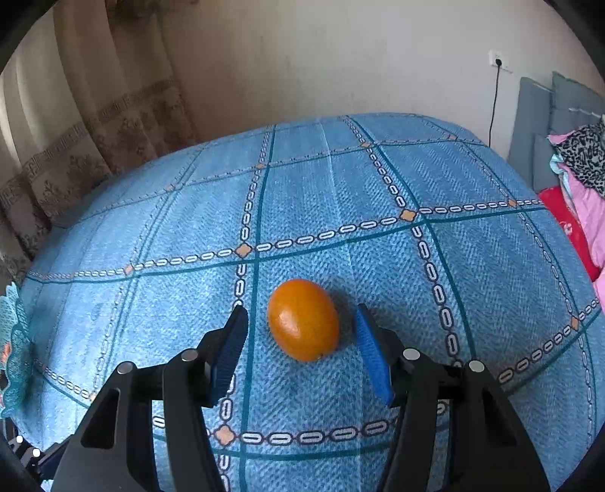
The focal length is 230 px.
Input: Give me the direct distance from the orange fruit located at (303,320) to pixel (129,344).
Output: 14.1cm
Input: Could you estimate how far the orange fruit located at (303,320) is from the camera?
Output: 10.2cm
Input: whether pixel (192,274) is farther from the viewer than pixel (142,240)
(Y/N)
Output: N
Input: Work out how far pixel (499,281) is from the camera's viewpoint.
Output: 11.2cm
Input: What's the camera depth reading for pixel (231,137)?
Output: 35.8cm
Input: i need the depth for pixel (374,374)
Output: 8.0cm
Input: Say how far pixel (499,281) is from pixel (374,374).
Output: 11.2cm
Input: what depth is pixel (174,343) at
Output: 13.1cm
